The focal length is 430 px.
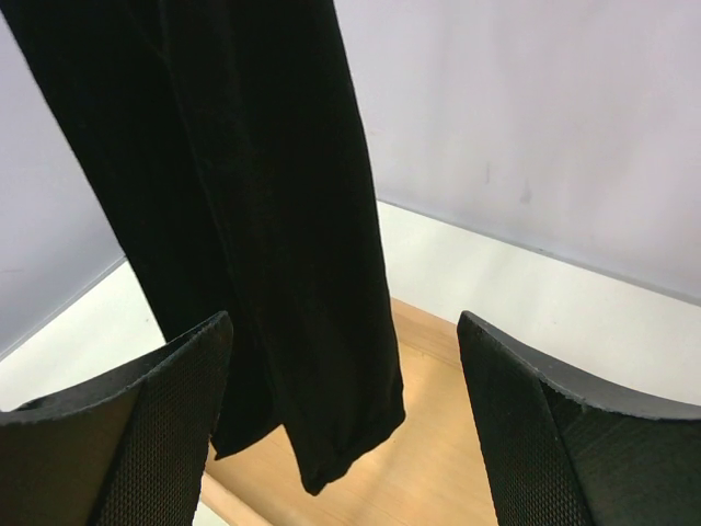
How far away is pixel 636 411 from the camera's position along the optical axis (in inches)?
2.62

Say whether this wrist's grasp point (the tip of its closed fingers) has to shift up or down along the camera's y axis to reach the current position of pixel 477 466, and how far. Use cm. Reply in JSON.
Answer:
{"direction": "down", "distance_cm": 14.9}

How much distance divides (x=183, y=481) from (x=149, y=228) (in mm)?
75

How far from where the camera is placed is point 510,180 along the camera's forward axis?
505 mm

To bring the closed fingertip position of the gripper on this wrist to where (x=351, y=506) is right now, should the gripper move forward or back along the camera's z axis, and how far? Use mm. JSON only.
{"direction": "forward", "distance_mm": 197}

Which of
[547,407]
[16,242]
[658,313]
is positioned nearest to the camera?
[547,407]

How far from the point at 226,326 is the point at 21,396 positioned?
45.0 centimetres

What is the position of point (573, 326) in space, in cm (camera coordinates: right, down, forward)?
(23.8, 6.5, 45.0)

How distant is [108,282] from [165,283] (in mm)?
477

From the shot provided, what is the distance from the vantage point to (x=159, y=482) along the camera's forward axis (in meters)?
0.09

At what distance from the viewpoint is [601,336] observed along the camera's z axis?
0.44 meters

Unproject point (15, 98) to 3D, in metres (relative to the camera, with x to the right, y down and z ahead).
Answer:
(-0.370, -0.185, 0.471)

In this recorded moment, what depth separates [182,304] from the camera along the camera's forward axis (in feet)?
0.51

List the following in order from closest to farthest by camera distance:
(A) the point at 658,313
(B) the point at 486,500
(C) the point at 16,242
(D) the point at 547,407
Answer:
1. (D) the point at 547,407
2. (B) the point at 486,500
3. (A) the point at 658,313
4. (C) the point at 16,242

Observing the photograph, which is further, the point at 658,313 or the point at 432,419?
the point at 658,313

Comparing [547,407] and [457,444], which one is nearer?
[547,407]

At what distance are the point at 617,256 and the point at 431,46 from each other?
320 millimetres

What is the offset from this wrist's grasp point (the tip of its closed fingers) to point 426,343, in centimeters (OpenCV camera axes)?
(7.9, 5.7, 27.3)

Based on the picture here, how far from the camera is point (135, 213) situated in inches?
5.17

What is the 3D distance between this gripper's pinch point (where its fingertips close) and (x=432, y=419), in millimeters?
280

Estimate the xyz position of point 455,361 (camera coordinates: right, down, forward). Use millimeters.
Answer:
(103, 94, 415)

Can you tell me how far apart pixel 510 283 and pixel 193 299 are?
42.1 centimetres

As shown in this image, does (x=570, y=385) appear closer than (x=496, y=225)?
Yes

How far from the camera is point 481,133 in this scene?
0.49 metres

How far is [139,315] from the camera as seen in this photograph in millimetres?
511

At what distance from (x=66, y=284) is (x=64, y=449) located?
63.7 centimetres

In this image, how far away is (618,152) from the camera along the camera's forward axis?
0.42 m
